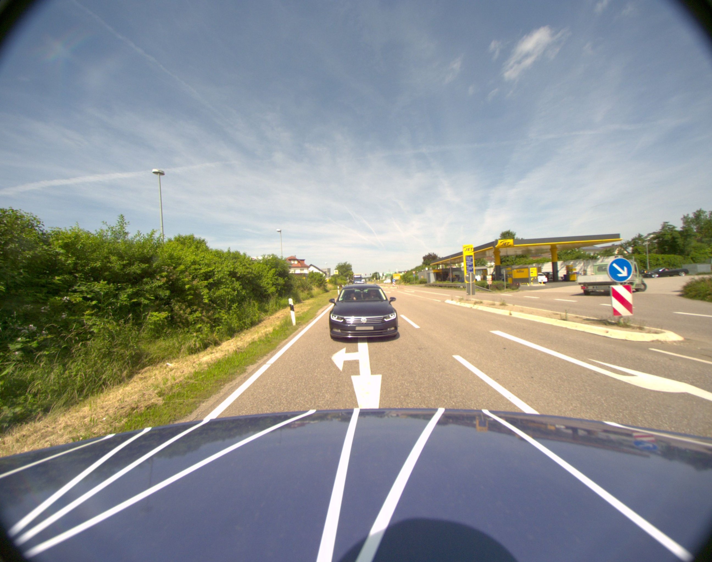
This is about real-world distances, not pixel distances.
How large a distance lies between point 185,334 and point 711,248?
83.0m

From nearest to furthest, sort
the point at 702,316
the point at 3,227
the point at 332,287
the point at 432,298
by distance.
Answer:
the point at 3,227 < the point at 702,316 < the point at 432,298 < the point at 332,287

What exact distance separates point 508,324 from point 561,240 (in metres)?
32.5

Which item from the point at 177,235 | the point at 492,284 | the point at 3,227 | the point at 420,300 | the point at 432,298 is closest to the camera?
the point at 3,227

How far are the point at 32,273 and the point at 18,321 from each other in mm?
1497

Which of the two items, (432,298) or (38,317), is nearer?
(38,317)

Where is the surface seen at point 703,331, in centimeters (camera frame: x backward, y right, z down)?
(-687, 953, 130)

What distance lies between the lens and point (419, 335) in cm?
759

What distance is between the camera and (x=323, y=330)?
8.80m

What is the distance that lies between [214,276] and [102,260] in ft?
11.9

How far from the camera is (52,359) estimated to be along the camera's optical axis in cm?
450

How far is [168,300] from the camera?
806 cm

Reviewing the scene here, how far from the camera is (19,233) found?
5.75m

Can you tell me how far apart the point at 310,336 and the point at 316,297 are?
19.2 meters

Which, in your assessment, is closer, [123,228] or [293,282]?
[123,228]

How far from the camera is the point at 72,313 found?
17.9 ft

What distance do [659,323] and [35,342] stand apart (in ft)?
52.7

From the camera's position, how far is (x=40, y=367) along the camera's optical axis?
4.44m

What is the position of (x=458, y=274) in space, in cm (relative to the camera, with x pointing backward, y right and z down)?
(-5888, 2376, -218)

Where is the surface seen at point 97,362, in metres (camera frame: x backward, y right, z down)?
(-5.02, -5.21, 1.57)

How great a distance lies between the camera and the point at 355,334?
248 inches

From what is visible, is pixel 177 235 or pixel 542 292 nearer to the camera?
pixel 177 235

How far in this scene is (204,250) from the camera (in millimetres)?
12933
